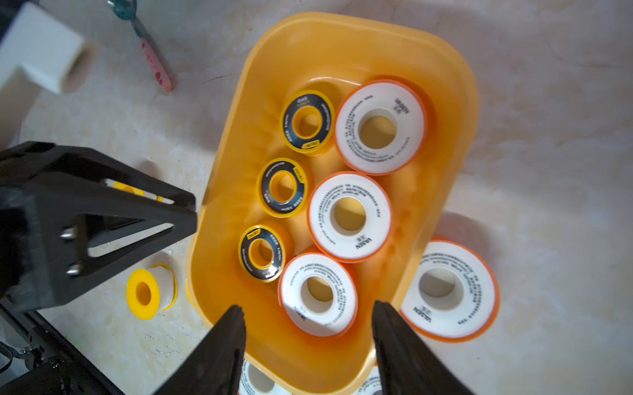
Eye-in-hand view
Looking at this photo, would you say pixel (317, 83) is nearer to the camera than the storage box at (325, 51)? (Y/N)
N
How far is pixel (145, 352) from where the picture was taken? Tell me briefly.
The z-distance from the camera to pixel (145, 352) is 12.0 in.
Say the depth of pixel (163, 116). Tell me briefly.
The depth of pixel (163, 116) is 11.5 in.
